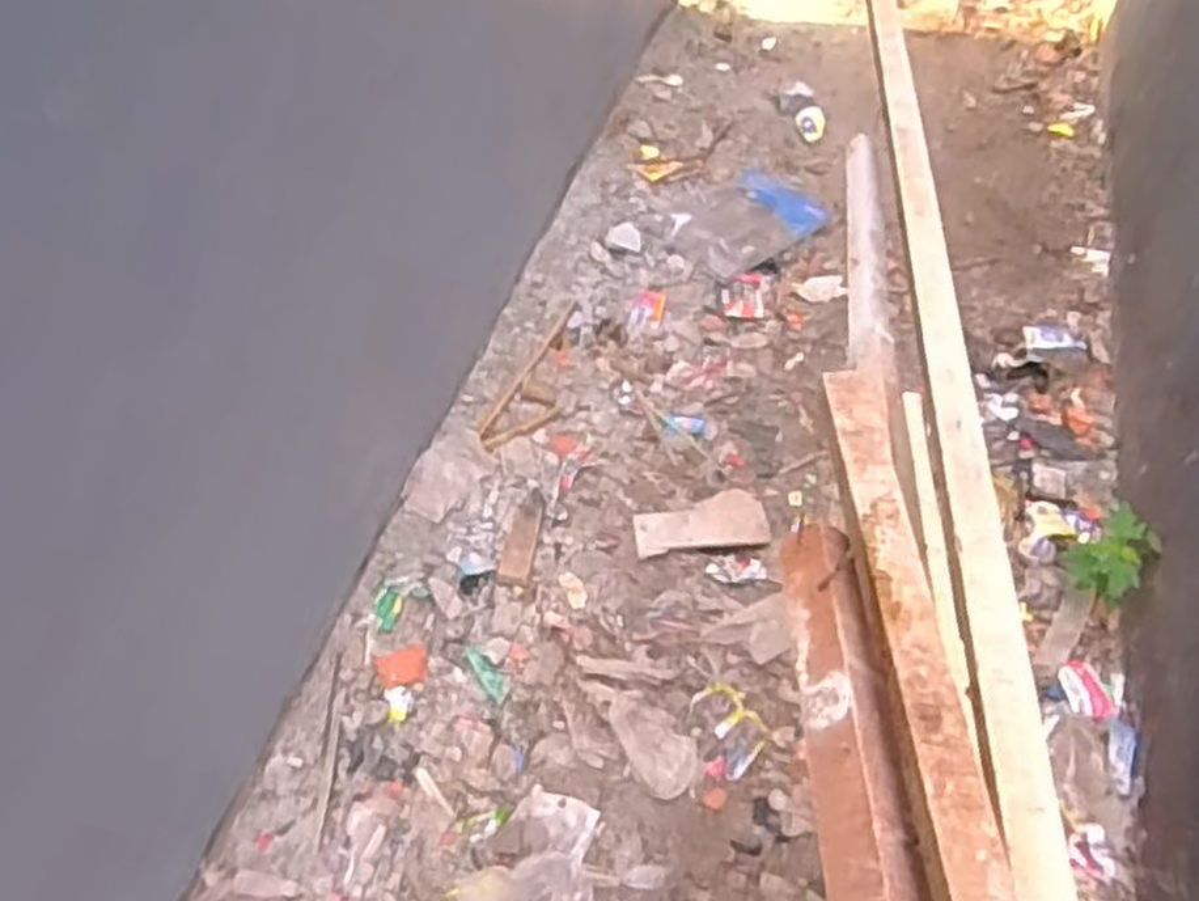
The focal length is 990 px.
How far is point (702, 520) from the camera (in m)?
1.777
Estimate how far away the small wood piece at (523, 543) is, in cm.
171.7
